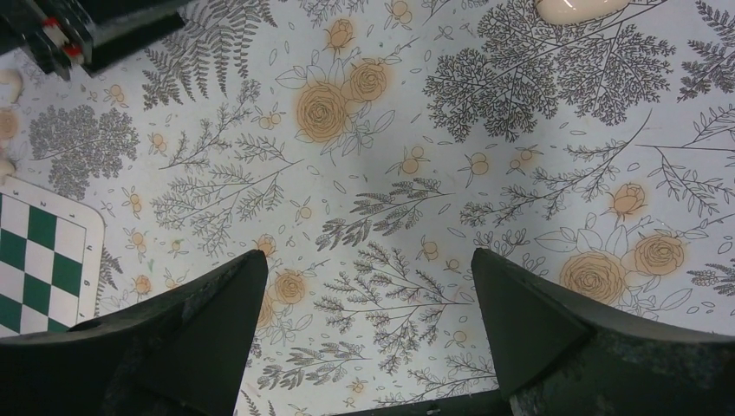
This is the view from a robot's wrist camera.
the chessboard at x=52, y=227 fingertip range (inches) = 15.1
